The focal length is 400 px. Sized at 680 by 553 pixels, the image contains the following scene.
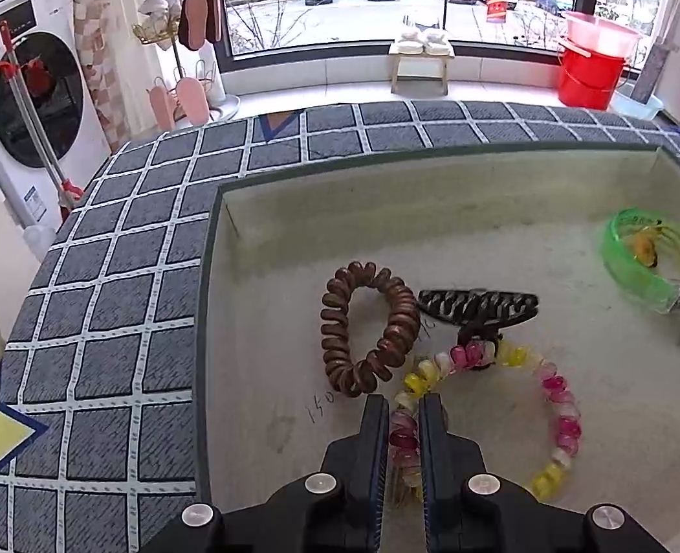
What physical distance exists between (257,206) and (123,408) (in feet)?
0.384

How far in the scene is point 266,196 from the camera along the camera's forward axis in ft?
0.647

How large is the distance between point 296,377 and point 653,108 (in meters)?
2.148

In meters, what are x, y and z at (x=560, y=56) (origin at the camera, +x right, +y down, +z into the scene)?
(1.013, -1.103, 1.509)

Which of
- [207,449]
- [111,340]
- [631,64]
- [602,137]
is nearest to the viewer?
[207,449]

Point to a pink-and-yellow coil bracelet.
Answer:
[562,412]

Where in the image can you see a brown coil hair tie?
(368, 336)

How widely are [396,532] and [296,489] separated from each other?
5.7cm

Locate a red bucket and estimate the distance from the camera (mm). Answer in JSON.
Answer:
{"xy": [591, 68], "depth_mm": 1311}

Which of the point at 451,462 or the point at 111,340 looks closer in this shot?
the point at 451,462

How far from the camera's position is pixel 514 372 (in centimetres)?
14.1

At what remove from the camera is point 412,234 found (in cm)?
19.8

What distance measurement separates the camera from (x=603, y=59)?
1255mm

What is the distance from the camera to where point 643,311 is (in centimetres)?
15.2

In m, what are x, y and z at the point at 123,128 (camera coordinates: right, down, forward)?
(-0.993, -0.666, 1.525)

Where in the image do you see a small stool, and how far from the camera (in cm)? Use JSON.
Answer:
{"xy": [424, 60], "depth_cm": 154.3}

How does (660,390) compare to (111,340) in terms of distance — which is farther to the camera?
(111,340)

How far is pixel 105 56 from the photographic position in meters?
1.254

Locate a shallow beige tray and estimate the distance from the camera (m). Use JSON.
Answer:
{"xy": [452, 198], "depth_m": 0.204}

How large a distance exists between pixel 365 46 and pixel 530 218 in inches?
69.55

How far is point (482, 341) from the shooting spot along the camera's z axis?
140mm

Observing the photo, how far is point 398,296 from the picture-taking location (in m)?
0.156
